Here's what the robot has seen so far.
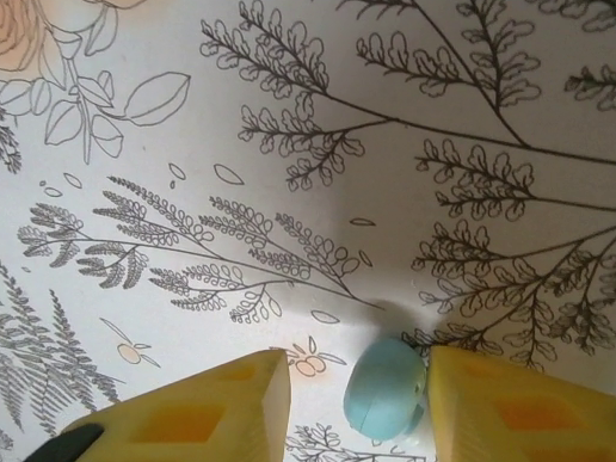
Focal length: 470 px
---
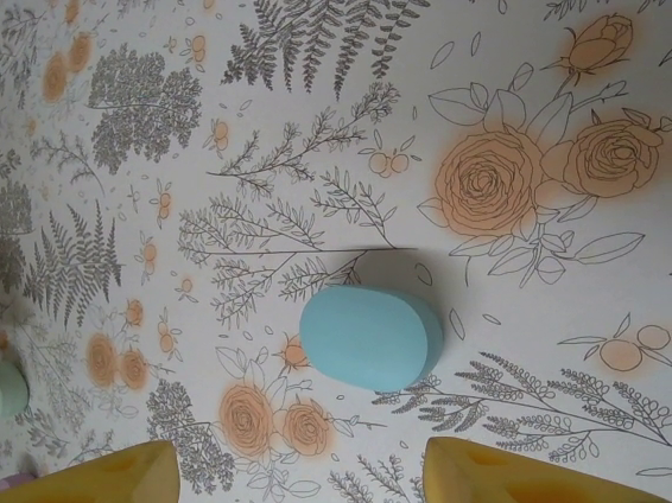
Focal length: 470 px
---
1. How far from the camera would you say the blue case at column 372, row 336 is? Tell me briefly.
The blue case at column 372, row 336 appears at a camera distance of 183 millimeters.
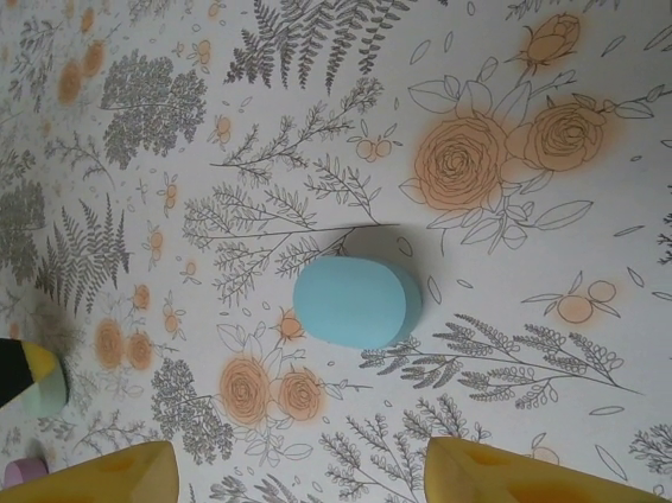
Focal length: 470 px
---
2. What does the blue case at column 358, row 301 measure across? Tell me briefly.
Edge to edge, the blue case at column 358, row 301 spans 40 millimeters.
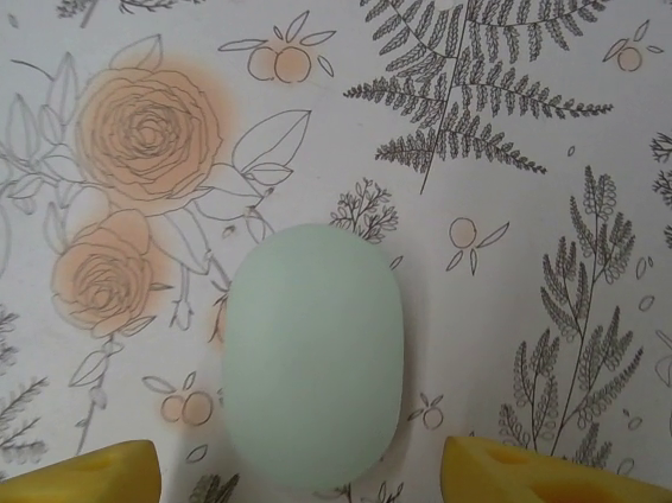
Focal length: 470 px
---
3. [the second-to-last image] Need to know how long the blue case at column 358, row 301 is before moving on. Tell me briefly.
The real-world length of the blue case at column 358, row 301 comes to approximately 59 millimeters.
